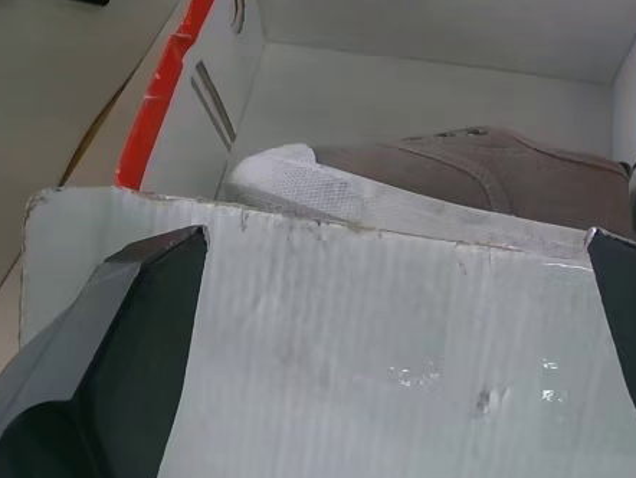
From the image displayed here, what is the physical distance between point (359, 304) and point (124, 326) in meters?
0.08

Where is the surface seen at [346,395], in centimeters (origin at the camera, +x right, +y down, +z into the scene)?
(0.7, 4.0, 14.9)

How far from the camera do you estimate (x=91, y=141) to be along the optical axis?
0.971 ft

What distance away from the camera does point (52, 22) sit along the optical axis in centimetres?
33.2

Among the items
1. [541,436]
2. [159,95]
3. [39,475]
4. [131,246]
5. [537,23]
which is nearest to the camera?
[39,475]

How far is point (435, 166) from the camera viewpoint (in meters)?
0.21

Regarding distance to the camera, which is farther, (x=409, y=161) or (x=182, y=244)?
(x=409, y=161)

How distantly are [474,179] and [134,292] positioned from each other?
158mm

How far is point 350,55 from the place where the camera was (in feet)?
1.00

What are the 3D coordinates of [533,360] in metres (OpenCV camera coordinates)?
(0.053, 0.030, 0.139)

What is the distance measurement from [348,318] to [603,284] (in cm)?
6.4

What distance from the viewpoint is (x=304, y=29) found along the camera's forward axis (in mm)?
301

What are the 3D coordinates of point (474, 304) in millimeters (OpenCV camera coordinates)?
(38, 16, 139)

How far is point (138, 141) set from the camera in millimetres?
189

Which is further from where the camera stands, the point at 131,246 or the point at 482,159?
the point at 482,159

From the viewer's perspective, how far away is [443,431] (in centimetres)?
14.6

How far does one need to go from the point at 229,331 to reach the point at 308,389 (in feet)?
0.08

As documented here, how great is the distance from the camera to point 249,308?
0.485 ft

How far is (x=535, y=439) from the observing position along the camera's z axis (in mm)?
142

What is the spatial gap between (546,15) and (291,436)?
22.0 centimetres

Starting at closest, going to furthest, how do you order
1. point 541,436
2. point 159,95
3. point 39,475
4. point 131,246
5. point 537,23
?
point 39,475 < point 131,246 < point 541,436 < point 159,95 < point 537,23

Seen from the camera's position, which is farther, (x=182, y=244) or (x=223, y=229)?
(x=223, y=229)
